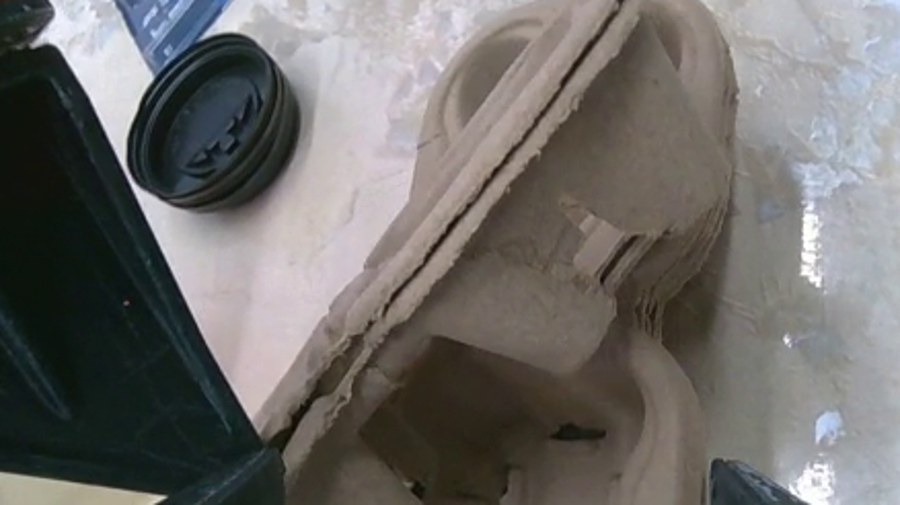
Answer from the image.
| the round black lid seen at x=212, y=132 est. width | 0.092 meters |
| camera range to the round black lid seen at x=212, y=132 | 0.409 meters |
